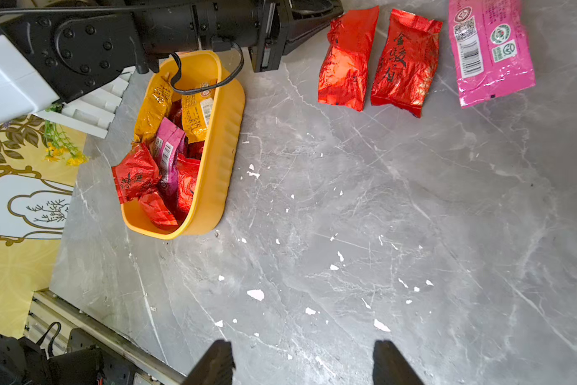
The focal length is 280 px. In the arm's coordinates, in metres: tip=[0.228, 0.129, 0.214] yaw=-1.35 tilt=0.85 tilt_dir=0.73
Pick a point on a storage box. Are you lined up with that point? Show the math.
Storage box: pixel (227, 150)
Where the gripper would land if lowered vertically: (403, 301)
Offset right in the picture ≈ -0.210 m
Offset up in the picture ≈ 0.176 m
Picture right, in the arm's axes = (cos(yaw), sin(yaw)) = (cos(-1.35), sin(-1.35)) = (0.219, -0.976)
Picture up, in the arm's axes = (-sin(yaw), cos(yaw)) = (0.976, 0.219)
Move = offset right × picture right + offset up × picture up = -0.210 × (0.219, -0.976) + 0.176 × (0.976, 0.219) = (0.126, 0.244) m
New position = tip + move = (0.228, 0.129) + (0.126, 0.244) = (0.354, 0.373) m
Distance to move = √(0.126² + 0.244²) = 0.275 m
Lined up (within 0.02 m)? 0.275 ≥ 0.02, so no
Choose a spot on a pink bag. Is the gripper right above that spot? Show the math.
Pink bag: pixel (488, 33)
Where the gripper would land if lowered vertically: (403, 301)
Offset right in the picture ≈ 0.094 m
Offset up in the picture ≈ 0.209 m
Picture right, in the arm's axes = (cos(yaw), sin(yaw)) = (cos(-1.35), sin(-1.35)) = (0.219, -0.976)
Picture up, in the arm's axes = (-sin(yaw), cos(yaw)) = (0.976, 0.219)
Move = offset right × picture right + offset up × picture up = 0.094 × (0.219, -0.976) + 0.209 × (0.976, 0.219) = (0.225, -0.046) m
New position = tip + move = (0.228, 0.129) + (0.225, -0.046) = (0.453, 0.083) m
Distance to move = √(0.225² + (-0.046)²) = 0.230 m
Lined up (within 0.02 m)? 0.230 ≥ 0.02, so no
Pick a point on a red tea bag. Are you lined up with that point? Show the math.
Red tea bag: pixel (348, 59)
Where the gripper would land if lowered vertically: (403, 301)
Offset right in the picture ≈ -0.030 m
Offset up in the picture ≈ 0.234 m
Picture right, in the arm's axes = (cos(yaw), sin(yaw)) = (cos(-1.35), sin(-1.35)) = (0.219, -0.976)
Picture up, in the arm's axes = (-sin(yaw), cos(yaw)) = (0.976, 0.219)
Move = offset right × picture right + offset up × picture up = -0.030 × (0.219, -0.976) + 0.234 × (0.976, 0.219) = (0.222, 0.081) m
New position = tip + move = (0.228, 0.129) + (0.222, 0.081) = (0.450, 0.210) m
Distance to move = √(0.222² + 0.081²) = 0.236 m
Lined up (within 0.02 m)? 0.236 ≥ 0.02, so no
